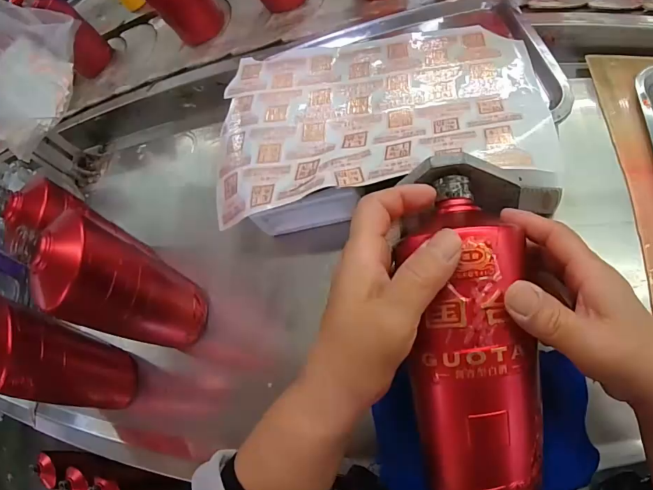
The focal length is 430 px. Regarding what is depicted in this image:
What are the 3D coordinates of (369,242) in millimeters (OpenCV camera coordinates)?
(24, -2, 239)

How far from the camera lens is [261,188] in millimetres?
374

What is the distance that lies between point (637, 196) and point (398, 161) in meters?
0.228

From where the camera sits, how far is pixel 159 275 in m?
0.365

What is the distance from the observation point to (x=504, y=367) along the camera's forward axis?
208mm

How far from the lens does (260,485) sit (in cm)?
23.1

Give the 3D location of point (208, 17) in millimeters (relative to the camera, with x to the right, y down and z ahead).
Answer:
(-183, -316, 536)

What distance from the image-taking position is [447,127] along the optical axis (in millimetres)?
342

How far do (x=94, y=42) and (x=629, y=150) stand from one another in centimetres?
82.8

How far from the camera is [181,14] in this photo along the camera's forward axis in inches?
19.71

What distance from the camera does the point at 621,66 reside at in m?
0.377

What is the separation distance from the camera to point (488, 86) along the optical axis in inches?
14.07

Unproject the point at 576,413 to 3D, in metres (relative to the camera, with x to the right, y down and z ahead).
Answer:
(0.171, 0.121, 0.249)

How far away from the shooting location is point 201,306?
41.4cm
